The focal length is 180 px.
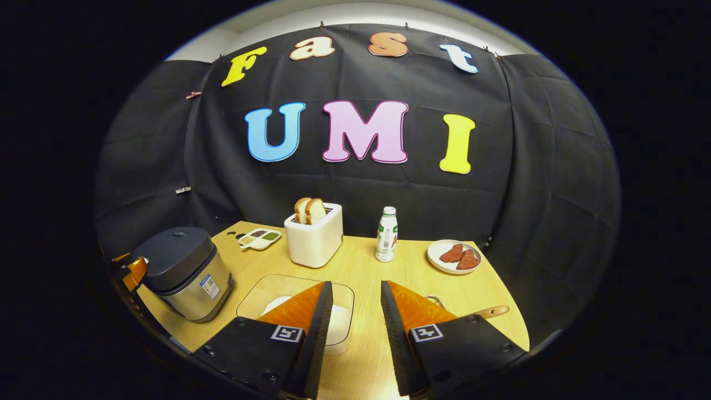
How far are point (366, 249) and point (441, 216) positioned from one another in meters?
0.407

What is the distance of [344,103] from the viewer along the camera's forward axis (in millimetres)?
653

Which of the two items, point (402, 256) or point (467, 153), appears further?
point (467, 153)

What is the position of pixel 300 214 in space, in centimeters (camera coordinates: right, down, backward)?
(-16.2, 3.4, -50.4)

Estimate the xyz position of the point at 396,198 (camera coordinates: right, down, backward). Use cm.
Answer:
(17.7, -2.8, -76.1)

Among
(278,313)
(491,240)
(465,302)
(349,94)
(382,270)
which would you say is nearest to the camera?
(278,313)

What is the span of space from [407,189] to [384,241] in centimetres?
32.5

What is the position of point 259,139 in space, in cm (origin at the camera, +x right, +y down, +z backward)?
(-46.2, -35.1, -71.6)

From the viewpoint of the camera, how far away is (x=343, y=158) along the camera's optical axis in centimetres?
72.6

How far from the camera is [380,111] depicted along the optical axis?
2.155ft

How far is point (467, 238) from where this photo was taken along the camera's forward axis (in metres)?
0.794

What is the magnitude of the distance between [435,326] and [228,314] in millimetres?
460

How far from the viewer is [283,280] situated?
1.111 ft

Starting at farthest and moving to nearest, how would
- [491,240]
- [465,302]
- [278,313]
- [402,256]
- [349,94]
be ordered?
1. [491,240]
2. [349,94]
3. [402,256]
4. [465,302]
5. [278,313]

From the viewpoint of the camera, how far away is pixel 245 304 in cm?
22.7

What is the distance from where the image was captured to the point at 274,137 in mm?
712

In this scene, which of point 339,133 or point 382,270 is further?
point 339,133

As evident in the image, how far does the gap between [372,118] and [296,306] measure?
758 mm

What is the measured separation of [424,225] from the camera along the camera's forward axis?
0.789 meters

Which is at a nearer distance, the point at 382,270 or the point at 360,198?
the point at 382,270

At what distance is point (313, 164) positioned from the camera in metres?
0.741

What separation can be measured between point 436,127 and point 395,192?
0.380 m

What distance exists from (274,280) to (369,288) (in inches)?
9.67
